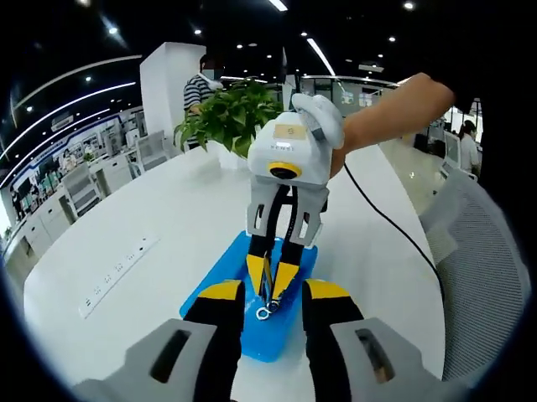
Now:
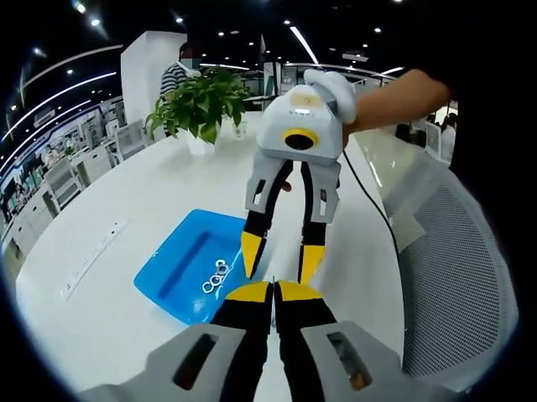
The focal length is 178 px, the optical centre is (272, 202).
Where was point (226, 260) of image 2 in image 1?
hidden
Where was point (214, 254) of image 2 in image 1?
hidden
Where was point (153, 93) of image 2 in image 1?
[176, 104]
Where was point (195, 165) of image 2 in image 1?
[226, 179]
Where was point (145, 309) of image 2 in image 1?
hidden
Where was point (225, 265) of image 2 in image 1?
hidden
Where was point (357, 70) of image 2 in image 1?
[373, 81]
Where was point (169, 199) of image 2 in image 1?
[204, 215]
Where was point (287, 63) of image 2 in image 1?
[304, 75]
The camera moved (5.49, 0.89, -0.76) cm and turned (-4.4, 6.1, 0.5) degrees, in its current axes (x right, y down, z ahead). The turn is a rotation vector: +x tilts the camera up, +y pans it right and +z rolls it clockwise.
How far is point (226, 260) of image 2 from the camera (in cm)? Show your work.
Same point in image 1: hidden, so can't triangulate
Depth by eye ≈ 26.2 cm
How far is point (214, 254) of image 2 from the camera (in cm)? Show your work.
Same point in image 1: hidden, so can't triangulate
Depth by eye ≈ 27.0 cm
